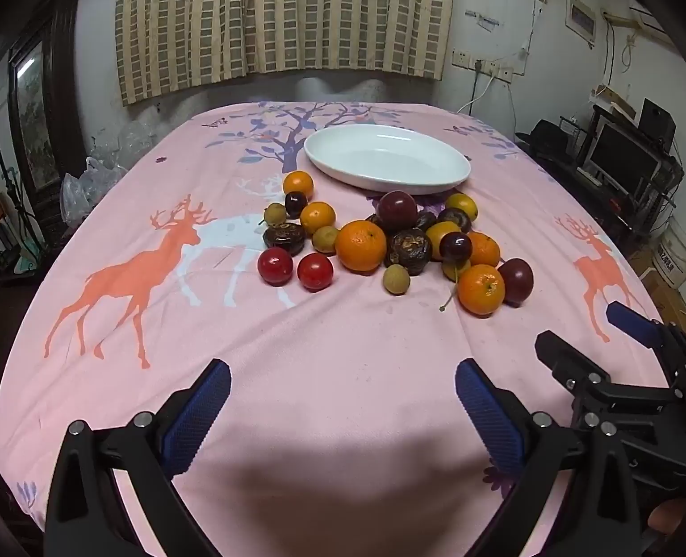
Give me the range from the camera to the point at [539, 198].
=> around 14.9 in
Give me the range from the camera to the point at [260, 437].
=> around 5.7 in
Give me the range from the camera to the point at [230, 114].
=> around 23.5 in
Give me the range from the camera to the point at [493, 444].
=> around 2.6 in
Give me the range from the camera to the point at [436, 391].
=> around 6.7 in
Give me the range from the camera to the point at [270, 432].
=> around 5.8 in
